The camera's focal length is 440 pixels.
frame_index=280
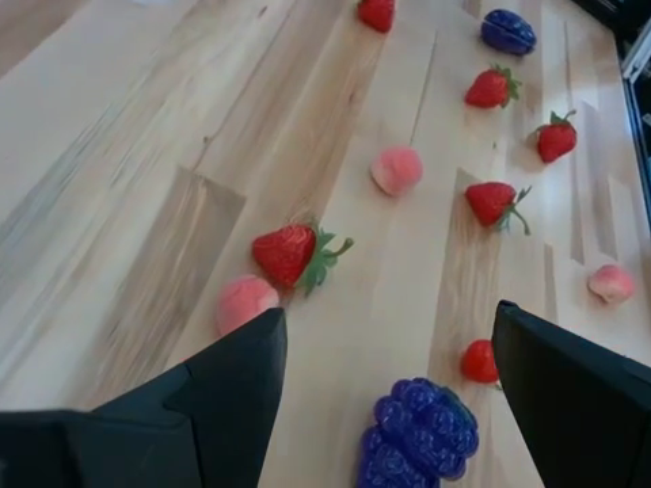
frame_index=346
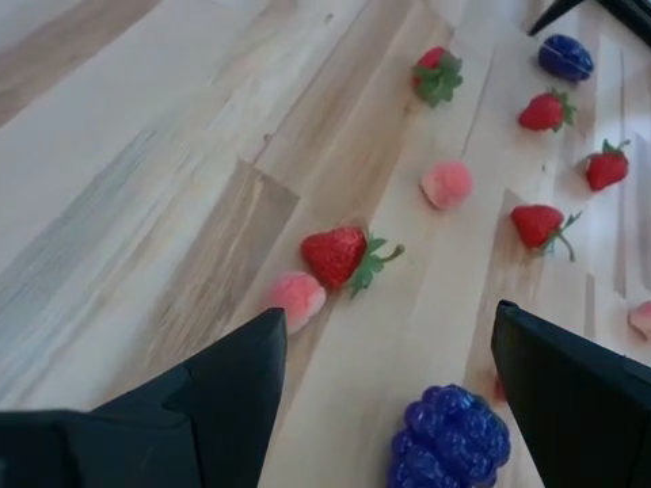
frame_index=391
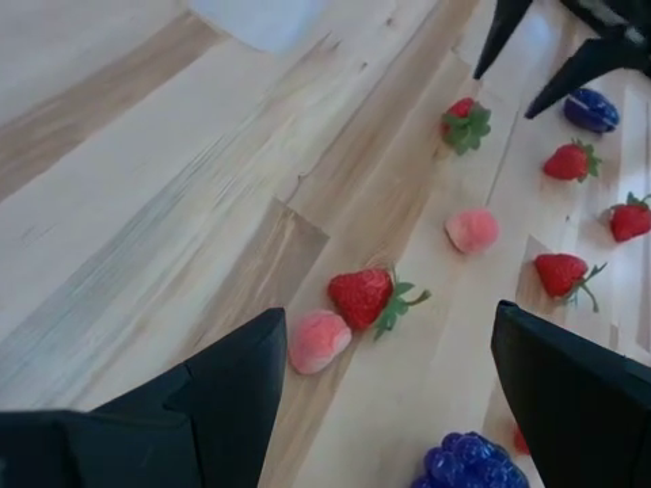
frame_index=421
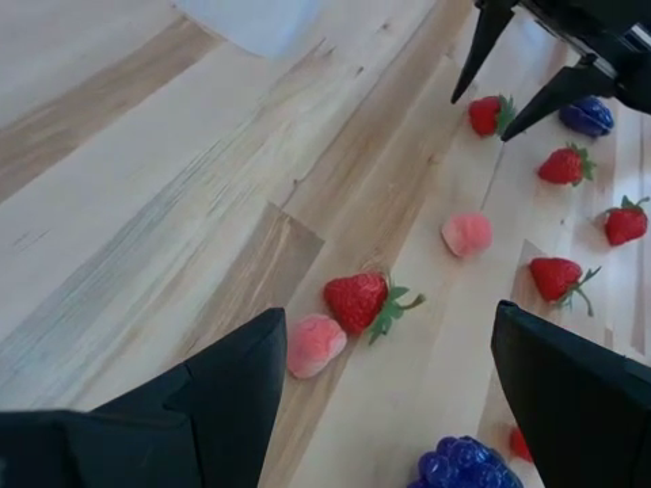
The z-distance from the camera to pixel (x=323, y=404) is 217 mm.
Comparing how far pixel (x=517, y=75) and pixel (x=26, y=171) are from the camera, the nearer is pixel (x=26, y=171).
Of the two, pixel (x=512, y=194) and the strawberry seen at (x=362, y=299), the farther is pixel (x=512, y=194).
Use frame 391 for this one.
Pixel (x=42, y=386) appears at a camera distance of 175 mm.
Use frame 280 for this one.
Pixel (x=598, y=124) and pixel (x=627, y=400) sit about 514 mm from each other.
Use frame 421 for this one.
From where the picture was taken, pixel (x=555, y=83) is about 316 mm away.
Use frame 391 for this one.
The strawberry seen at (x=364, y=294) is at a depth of 227 mm.
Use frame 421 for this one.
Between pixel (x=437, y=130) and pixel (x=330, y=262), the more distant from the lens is pixel (x=437, y=130).
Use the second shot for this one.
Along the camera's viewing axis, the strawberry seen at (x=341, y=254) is 222 mm out.
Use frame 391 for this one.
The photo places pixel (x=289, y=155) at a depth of 277 mm.
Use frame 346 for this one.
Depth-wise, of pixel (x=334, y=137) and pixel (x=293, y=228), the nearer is pixel (x=293, y=228).
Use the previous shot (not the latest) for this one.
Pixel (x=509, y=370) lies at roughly 93 mm from the camera.
